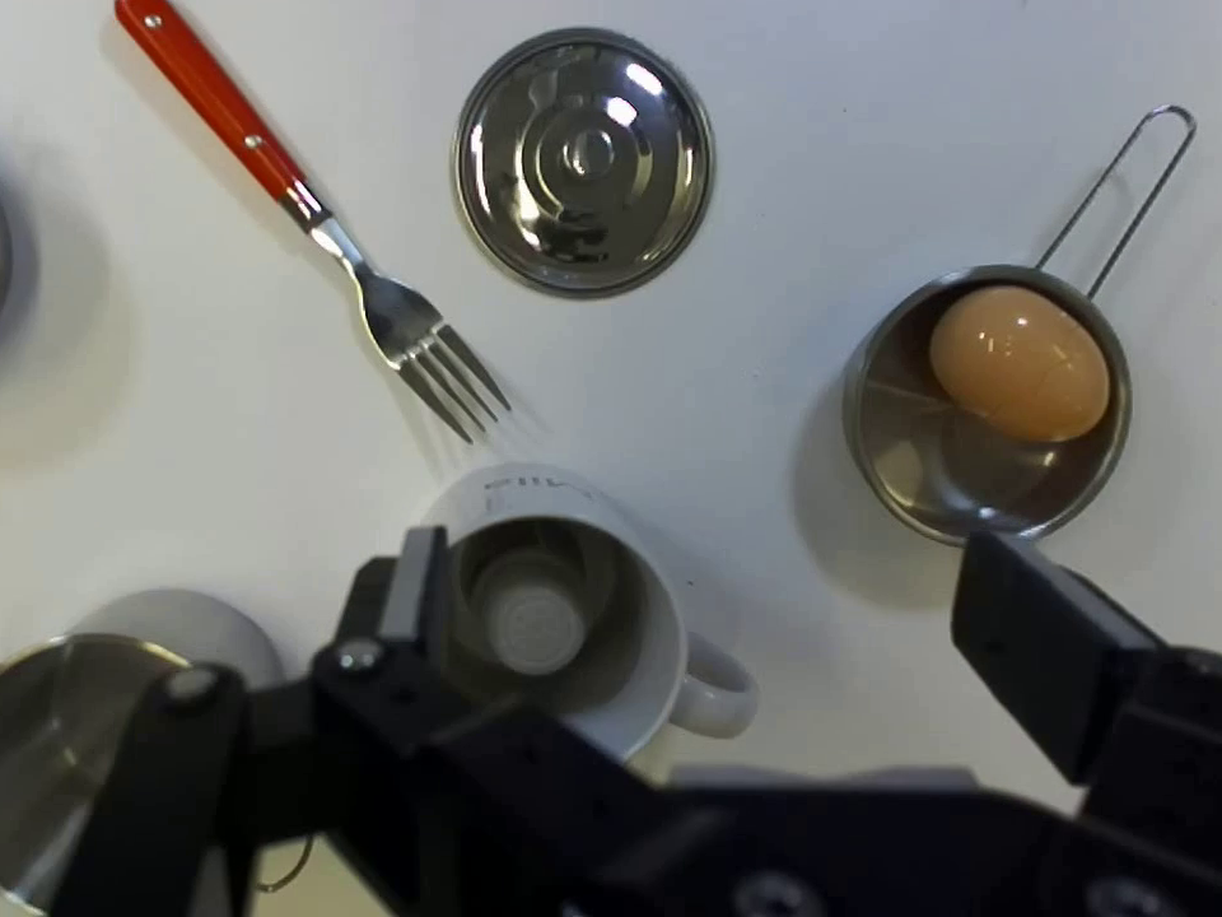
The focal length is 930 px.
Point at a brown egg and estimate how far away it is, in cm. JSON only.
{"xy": [1025, 363], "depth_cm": 31.1}
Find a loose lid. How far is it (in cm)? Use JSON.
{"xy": [586, 161], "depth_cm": 32.9}
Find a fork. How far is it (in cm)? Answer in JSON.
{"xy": [302, 203], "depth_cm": 32.5}
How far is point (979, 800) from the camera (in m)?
0.095
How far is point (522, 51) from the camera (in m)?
0.326
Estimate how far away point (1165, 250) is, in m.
0.341
